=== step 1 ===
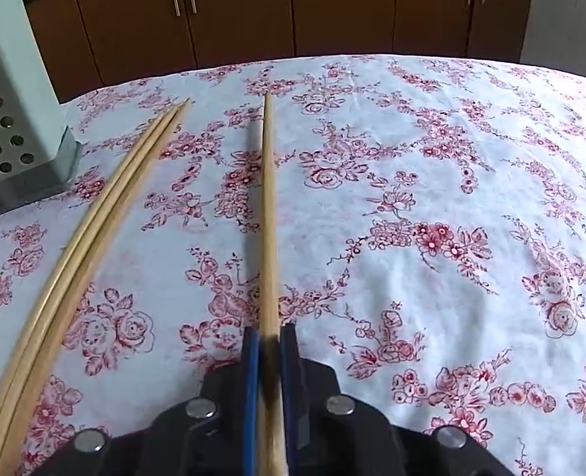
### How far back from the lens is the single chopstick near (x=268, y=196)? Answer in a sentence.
The depth is 174 mm.

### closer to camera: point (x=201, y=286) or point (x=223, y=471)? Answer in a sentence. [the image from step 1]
I'd say point (x=223, y=471).

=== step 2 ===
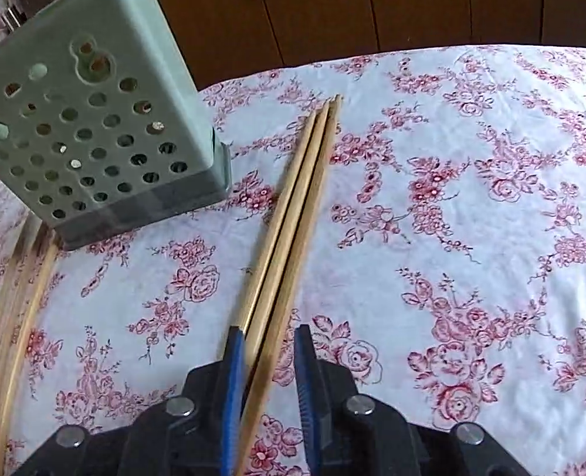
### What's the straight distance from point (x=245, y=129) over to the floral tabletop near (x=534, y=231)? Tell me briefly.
Just about 194 mm.

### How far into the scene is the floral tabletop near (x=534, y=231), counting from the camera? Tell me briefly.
Roughly 148 mm.

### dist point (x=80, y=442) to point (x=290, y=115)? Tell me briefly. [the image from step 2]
Just about 231 mm.

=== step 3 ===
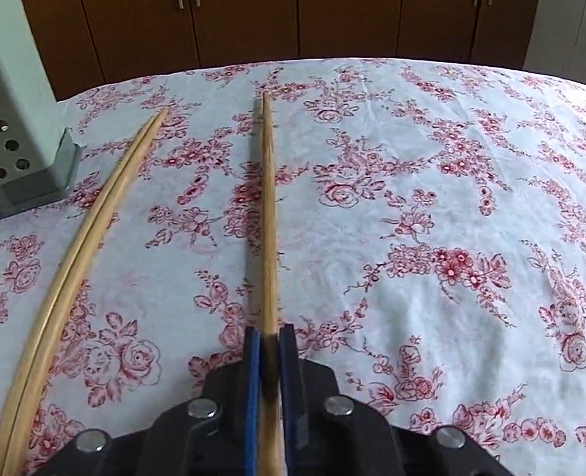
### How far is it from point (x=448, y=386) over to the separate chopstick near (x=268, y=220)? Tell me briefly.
Just about 104 mm.

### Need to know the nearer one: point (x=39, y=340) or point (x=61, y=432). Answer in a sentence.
I'd say point (x=61, y=432).

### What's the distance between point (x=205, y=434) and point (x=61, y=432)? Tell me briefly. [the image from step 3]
Best guess: 77 mm.

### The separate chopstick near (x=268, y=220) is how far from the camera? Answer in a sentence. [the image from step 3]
It's 163 mm away.

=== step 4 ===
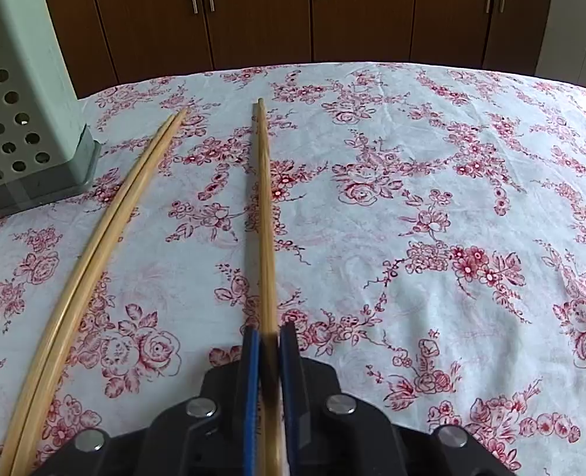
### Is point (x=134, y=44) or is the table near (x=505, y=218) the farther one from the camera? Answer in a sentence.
Point (x=134, y=44), it's more distant.

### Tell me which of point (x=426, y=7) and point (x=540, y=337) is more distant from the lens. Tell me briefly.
Farther: point (x=426, y=7)

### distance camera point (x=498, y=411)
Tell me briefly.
103 mm, roughly.

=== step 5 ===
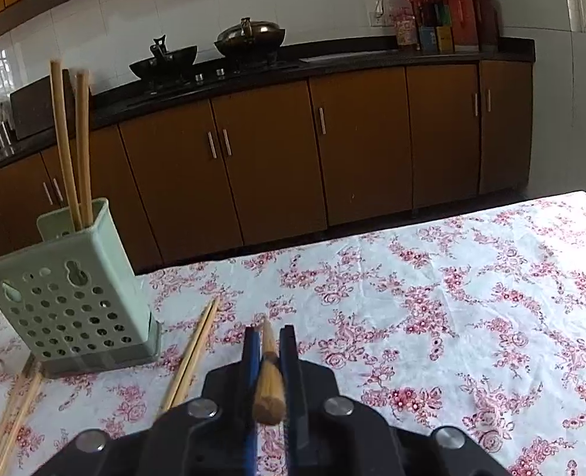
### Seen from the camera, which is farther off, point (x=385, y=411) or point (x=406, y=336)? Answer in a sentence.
That's point (x=406, y=336).

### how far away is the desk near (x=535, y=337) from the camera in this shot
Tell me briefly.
Estimated at 249 mm.

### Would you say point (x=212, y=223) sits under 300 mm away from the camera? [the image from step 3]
yes

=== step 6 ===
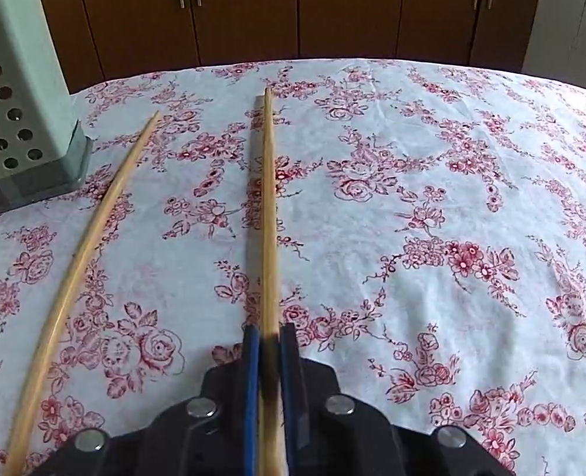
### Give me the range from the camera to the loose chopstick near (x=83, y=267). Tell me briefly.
Estimated at 144 mm.

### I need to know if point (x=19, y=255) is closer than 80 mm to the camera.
no

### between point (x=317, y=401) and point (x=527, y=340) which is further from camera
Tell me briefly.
Point (x=527, y=340), by depth.

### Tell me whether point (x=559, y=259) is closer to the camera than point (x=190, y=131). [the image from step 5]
yes

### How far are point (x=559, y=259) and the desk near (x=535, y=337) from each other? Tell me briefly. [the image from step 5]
Close to 136 mm.

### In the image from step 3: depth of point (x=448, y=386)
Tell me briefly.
114 mm from the camera.

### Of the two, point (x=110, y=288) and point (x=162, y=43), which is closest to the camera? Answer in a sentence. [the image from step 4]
Point (x=110, y=288) is nearer.

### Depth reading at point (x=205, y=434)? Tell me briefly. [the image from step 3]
70 mm from the camera.

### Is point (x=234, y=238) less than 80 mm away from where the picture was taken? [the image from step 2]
no

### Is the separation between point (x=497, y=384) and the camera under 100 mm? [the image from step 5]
no

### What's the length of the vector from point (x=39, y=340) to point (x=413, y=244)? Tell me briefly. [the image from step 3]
Just about 170 mm.

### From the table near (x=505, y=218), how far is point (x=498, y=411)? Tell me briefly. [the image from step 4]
About 105 mm, straight-line.

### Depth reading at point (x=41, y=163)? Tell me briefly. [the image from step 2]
Around 159 mm.

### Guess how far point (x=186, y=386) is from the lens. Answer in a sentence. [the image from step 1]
I'd say 115 mm.

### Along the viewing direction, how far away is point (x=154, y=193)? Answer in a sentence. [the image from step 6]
The depth is 178 mm.

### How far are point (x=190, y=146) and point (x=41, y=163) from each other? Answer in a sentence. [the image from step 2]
I get 86 mm.

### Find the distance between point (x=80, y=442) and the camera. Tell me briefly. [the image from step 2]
61 mm from the camera.

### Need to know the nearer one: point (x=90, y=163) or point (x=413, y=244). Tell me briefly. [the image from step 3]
Should be point (x=413, y=244).

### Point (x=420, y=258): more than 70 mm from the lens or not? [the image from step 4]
yes

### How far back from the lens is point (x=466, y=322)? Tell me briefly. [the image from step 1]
128 mm.

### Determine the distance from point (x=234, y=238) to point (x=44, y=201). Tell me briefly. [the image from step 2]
123 mm

